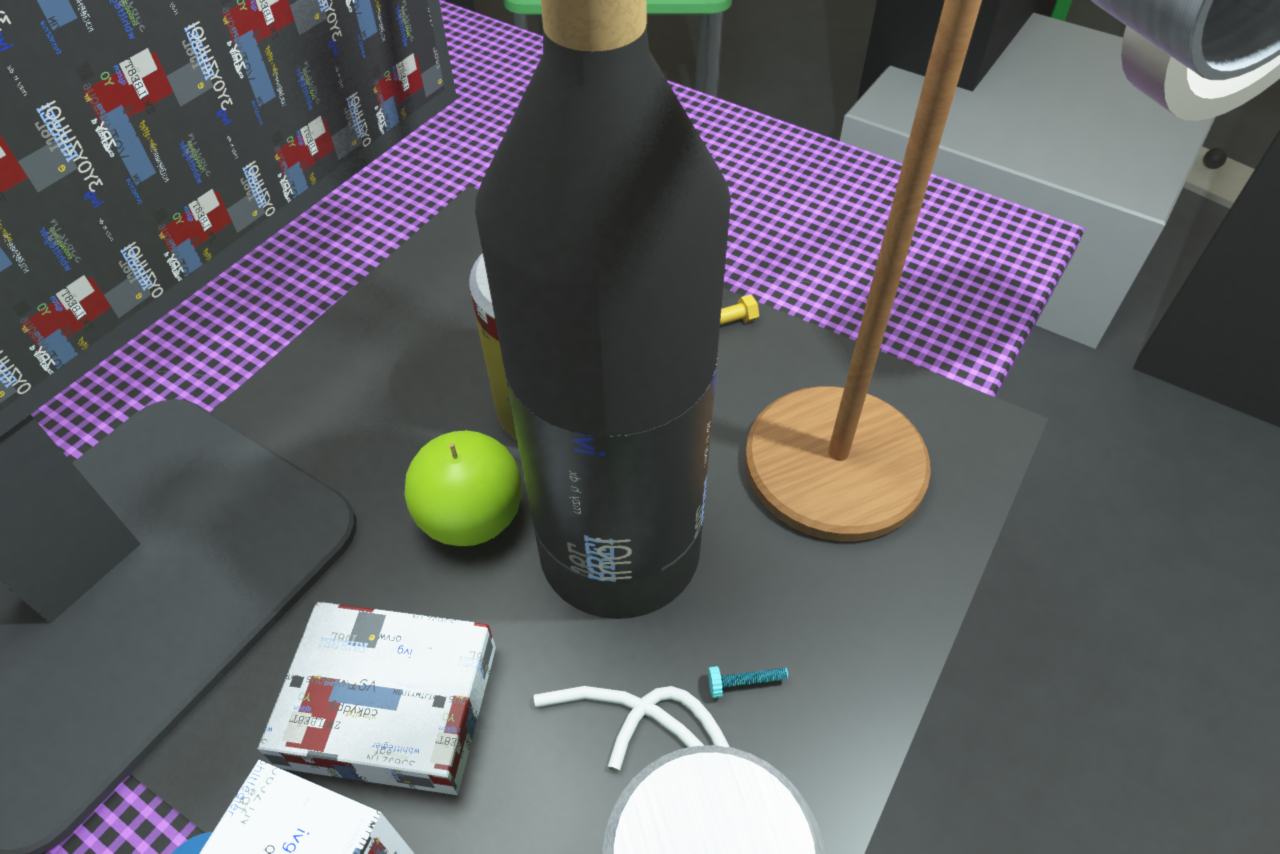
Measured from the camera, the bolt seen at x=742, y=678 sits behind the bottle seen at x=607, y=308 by 0.146 meters.
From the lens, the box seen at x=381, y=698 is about 0.418 meters away.
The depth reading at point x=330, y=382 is 0.572 meters.
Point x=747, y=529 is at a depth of 0.504 meters.
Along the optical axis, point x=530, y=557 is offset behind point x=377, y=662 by 0.066 meters.
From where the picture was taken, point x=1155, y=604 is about 1.451 meters away.
